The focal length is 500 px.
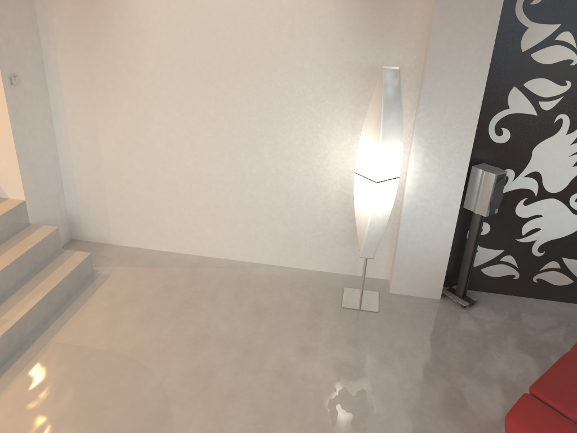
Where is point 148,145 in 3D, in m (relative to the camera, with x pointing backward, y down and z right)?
(-4.08, -0.58, -1.14)

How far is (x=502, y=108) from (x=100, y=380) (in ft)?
10.5

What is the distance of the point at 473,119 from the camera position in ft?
11.1

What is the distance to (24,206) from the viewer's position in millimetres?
3906

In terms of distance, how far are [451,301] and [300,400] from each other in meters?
1.64

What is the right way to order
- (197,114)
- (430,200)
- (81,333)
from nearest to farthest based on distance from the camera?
(81,333) < (430,200) < (197,114)

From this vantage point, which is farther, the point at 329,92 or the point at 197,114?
the point at 197,114

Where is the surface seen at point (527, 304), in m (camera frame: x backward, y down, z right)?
(-3.99, 0.70, 1.91)

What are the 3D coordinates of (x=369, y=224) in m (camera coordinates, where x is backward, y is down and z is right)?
(-3.53, 0.06, 0.57)

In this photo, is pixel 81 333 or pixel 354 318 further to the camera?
pixel 354 318

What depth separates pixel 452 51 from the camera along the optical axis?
323cm

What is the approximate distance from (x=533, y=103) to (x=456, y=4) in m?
0.92

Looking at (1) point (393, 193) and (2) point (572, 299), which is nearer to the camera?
(1) point (393, 193)

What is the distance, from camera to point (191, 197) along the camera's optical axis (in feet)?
13.8

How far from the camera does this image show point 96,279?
4023 millimetres

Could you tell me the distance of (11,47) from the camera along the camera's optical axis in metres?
3.57

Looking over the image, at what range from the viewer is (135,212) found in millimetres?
4373

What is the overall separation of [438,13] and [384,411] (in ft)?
8.08

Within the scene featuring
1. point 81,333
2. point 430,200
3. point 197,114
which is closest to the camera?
point 81,333

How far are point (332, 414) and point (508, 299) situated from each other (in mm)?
1982

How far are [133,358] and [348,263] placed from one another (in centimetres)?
188

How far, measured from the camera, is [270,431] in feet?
9.05

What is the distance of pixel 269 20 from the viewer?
353 cm
